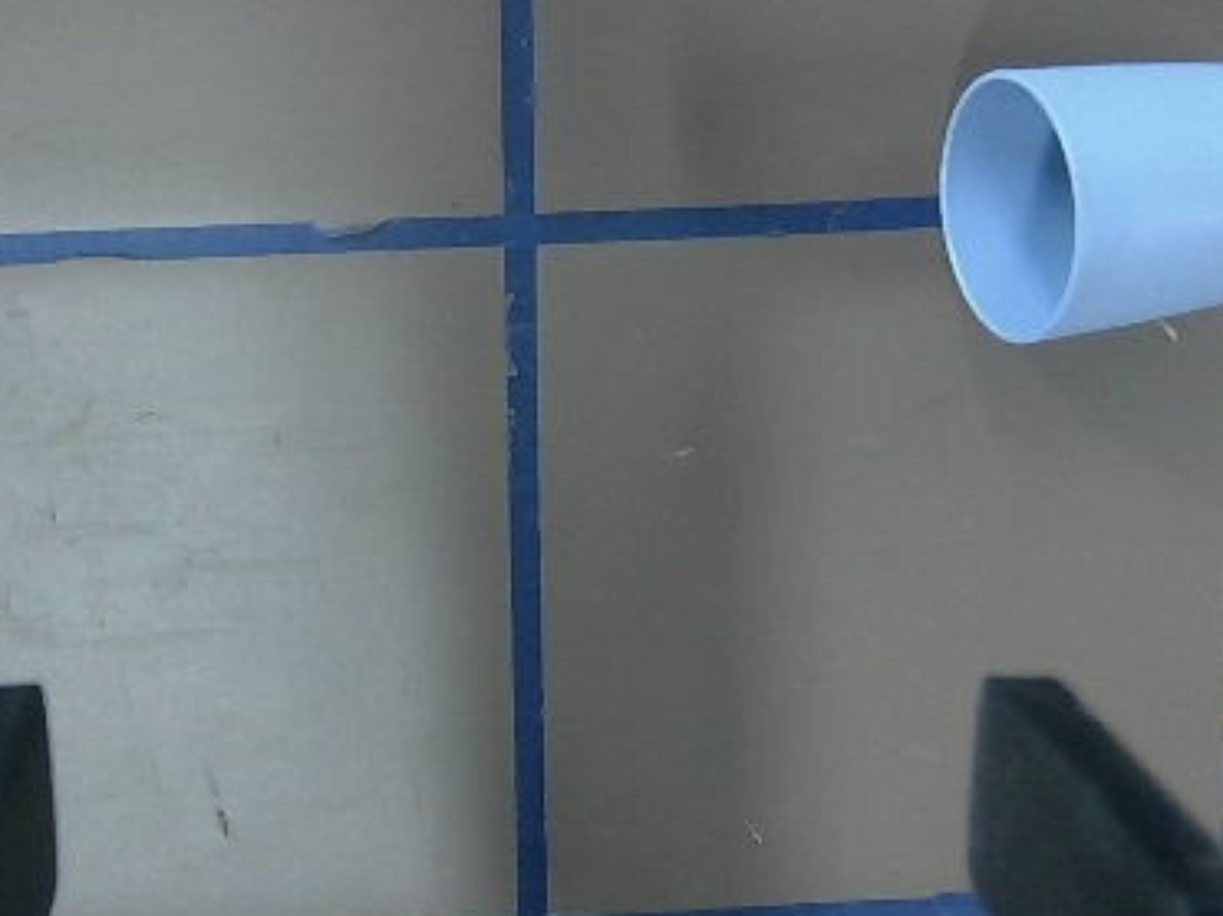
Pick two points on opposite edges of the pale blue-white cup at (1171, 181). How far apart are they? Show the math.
Actual size ≈ 7.1 cm
Edge pixels: (1164, 63), (1180, 309)
Size in pixels = √((1180 - 1164)² + (309 - 63)²) = 247 px
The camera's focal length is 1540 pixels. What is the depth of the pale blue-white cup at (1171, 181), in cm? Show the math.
Distance from the camera = focal length · actual size / size in pixels = 1540 · 7.1 / 247 = 44.3 cm
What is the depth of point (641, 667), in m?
0.504
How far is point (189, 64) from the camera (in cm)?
46.7
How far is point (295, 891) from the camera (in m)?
0.515
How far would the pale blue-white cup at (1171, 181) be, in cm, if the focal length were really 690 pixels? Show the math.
Distance from the camera = focal length · actual size / size in pixels = 690 · 7.1 / 247 = 19.8 cm
